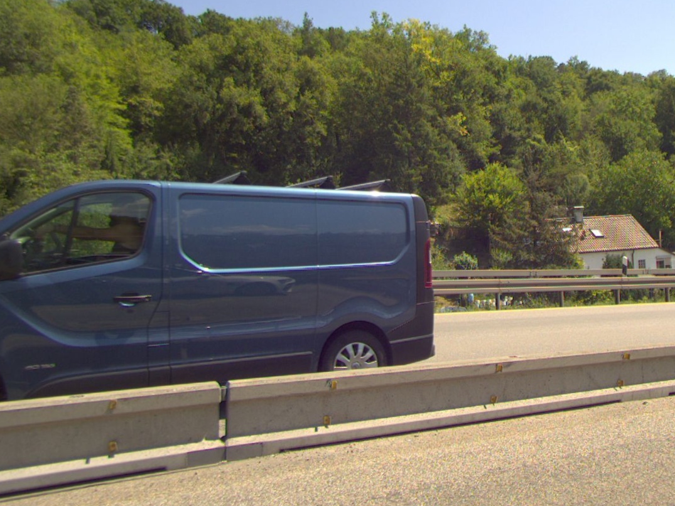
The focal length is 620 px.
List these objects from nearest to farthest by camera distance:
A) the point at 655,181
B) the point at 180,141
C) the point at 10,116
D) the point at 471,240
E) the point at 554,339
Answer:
the point at 471,240, the point at 554,339, the point at 10,116, the point at 655,181, the point at 180,141

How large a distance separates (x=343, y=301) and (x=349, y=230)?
64 cm

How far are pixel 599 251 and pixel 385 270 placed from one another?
2009 inches

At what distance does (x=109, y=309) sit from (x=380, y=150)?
5944cm

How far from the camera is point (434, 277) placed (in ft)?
20.0

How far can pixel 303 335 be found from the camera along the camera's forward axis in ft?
18.3

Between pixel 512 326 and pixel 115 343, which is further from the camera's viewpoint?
pixel 512 326

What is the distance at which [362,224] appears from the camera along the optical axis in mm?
5865

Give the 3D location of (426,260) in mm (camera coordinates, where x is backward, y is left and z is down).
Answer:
(-6043, -879, 72)

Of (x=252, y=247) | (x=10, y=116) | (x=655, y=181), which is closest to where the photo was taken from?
(x=252, y=247)

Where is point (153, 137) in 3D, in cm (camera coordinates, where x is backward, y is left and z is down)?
(-7022, 1939, -1199)

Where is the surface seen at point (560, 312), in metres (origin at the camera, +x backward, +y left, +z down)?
(-12.57, -4.70, 1.23)

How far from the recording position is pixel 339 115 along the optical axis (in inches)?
2974

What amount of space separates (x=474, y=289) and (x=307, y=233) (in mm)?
1865

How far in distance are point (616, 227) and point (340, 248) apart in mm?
54203

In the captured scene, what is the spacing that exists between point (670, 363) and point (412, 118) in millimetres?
58565

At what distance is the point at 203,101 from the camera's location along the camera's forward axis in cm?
6991

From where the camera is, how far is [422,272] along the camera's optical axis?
6.02 m

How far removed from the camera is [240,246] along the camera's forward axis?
659 cm

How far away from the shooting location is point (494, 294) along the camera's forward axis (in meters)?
6.36

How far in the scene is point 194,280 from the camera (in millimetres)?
5261

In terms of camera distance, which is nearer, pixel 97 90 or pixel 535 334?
pixel 535 334
